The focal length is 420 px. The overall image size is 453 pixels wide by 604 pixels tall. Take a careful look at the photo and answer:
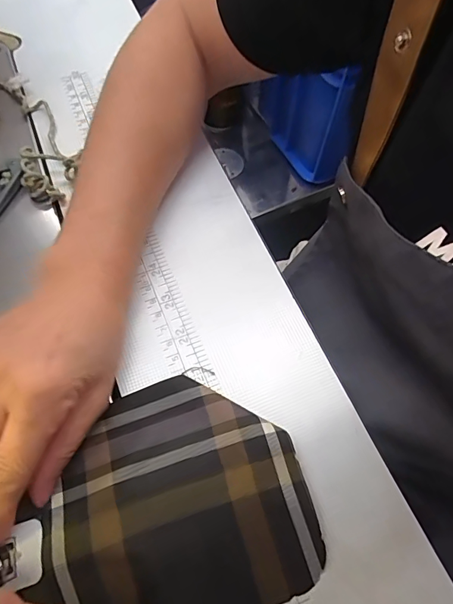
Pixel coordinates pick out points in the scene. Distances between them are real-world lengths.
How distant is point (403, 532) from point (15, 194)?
1.011ft

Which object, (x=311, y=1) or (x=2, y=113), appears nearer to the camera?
(x=311, y=1)

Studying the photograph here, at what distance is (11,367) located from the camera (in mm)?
180

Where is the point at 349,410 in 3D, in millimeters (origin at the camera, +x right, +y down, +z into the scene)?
(68, 60, 232)

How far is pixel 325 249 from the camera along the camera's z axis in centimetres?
31.5

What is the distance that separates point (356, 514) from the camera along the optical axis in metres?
0.21

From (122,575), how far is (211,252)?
18.9cm

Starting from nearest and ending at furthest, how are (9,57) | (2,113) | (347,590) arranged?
(347,590) < (2,113) < (9,57)

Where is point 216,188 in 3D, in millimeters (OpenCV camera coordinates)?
(-7, -81, 304)

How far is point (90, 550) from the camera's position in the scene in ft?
0.63

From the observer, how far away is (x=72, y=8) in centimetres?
40.7

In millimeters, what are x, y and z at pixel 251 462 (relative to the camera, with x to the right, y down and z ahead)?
(13, 81, 209)

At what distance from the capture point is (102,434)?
0.724 feet

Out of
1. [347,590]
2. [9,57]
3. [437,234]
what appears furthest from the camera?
[9,57]

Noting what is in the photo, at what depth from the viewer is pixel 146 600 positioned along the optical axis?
0.18m

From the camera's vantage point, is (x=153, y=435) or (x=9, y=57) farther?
(x=9, y=57)

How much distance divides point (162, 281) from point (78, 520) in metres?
0.14

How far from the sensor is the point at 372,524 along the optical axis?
204 millimetres

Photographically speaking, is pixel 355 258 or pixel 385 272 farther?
pixel 355 258

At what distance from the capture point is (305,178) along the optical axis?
2.142 ft

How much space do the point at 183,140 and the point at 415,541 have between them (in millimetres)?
268

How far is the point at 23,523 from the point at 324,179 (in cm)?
58.3

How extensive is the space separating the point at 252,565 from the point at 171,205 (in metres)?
0.22
